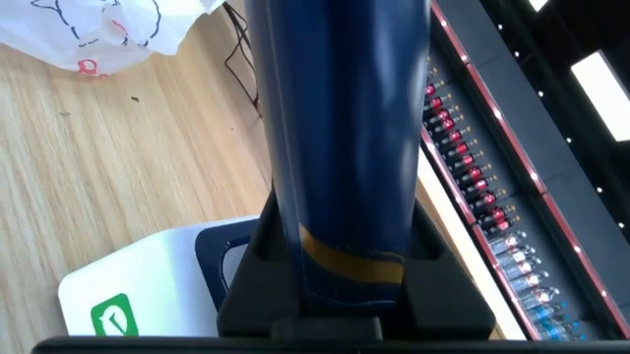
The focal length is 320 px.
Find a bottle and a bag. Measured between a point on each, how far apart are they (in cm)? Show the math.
Bottle: at (538, 296), depth ≈ 172.6 cm
Bag: at (91, 35), depth ≈ 16.7 cm
Gap across the image ≈ 150.9 cm
Depth gap = 172.6 − 16.7 = 155.9 cm
Total distance = √(gap across the image² + depth gap²) = √(150.9² + 155.9²) = 217.0 cm
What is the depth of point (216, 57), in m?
0.427
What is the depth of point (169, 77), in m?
0.297
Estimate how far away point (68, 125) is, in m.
0.178
